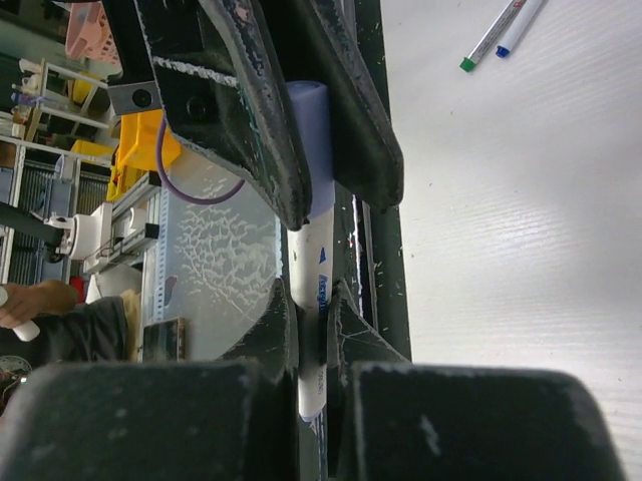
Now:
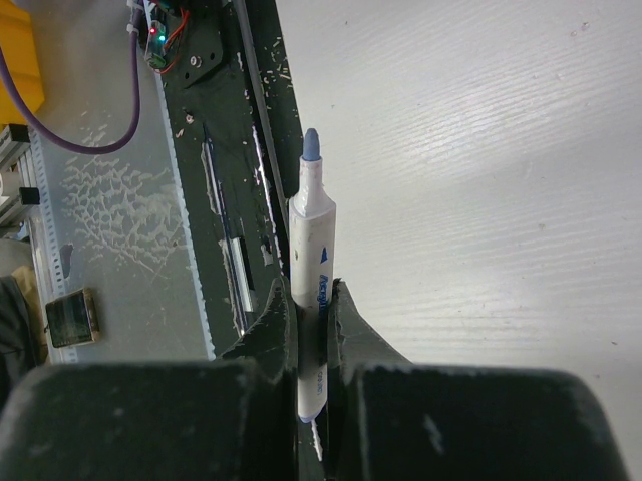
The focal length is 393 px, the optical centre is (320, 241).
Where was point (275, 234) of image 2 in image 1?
[360, 296]
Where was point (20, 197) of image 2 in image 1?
[144, 231]
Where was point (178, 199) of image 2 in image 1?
[275, 251]
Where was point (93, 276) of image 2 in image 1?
[189, 308]
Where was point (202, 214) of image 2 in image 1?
hidden
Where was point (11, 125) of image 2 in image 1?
[150, 172]
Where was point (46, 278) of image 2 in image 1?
[149, 303]
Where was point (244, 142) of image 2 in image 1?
[343, 208]
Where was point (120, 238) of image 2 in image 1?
[219, 278]
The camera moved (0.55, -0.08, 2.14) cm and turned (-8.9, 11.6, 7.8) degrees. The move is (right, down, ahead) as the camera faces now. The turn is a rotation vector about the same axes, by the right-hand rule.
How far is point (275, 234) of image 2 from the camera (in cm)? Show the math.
Match in image 1: (360, 296)
Lens distortion: small
Corrected for the turn = (360, 296) rotated by (8.9, -11.6, -7.8) degrees = (283, 234)
Parallax in x = 283 − 275 = 8 px, too small to triangulate
Depth by eye ≈ 33.9 cm
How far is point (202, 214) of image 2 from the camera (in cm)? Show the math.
Match in image 1: hidden, so can't triangulate
Depth by eye ≈ 39.0 cm
